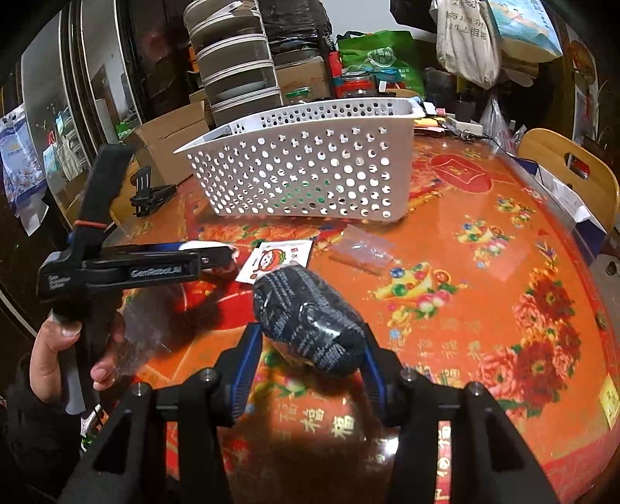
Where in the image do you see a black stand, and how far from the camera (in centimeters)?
(149, 194), 43.4 centimeters

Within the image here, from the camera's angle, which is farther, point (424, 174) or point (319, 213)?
point (424, 174)

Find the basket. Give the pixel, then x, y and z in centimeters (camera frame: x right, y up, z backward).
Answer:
(310, 171), at (0.4, 9.4, -22.2)

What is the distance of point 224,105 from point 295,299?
2.383ft

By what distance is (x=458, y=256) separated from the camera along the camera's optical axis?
0.204 meters

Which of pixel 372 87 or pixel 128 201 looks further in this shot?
pixel 128 201

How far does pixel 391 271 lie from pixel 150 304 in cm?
27.1

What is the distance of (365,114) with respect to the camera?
1.059 feet

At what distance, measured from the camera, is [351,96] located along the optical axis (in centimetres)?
53.3

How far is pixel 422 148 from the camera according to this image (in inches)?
16.92

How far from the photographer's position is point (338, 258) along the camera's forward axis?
0.236 meters

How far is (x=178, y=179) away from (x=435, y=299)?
2.114 feet

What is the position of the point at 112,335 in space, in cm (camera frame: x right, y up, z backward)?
(-15.6, -5.6, -13.8)

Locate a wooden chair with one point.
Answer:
(570,167)

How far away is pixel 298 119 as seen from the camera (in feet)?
1.214

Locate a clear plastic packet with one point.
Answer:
(364, 250)

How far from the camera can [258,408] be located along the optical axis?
14.4cm

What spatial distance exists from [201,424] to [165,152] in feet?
2.117

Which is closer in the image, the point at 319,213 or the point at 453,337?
the point at 453,337

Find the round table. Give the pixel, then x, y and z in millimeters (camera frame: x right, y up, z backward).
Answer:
[484, 291], at (160, -23, -169)

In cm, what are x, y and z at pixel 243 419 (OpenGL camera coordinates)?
(-4.5, -10.8, -13.9)

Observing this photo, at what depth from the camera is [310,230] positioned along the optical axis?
27.8 centimetres
